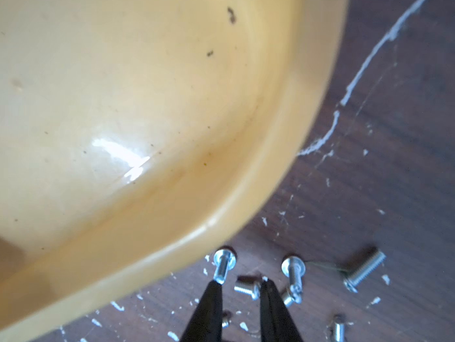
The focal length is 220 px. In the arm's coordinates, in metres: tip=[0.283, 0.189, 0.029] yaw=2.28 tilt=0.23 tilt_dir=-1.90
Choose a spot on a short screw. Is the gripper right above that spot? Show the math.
Short screw: pixel (292, 266)
Going straight down, the gripper lands at: (243, 262)
Gap right in the image ≈ 0.025 m
Gap up in the image ≈ 0.002 m
Image right, in the arm's axes = (cos(yaw), sin(yaw)) = (cos(2.28), sin(2.28)) = (-0.651, 0.759)
Image up, in the arm's axes = (-sin(yaw), cos(yaw)) = (-0.759, -0.651)
Move = gap right × image right + gap up × image up = 0.025 × (-0.651, 0.759) + 0.002 × (-0.759, -0.651) = (-0.018, 0.018) m
New position = tip + move = (0.283, 0.189) + (-0.018, 0.018) = (0.265, 0.207) m
Length of the move = √((-0.018)² + 0.018²) = 0.025 m
Lined up (within 0.02 m)? 0.025 ≥ 0.02, so no
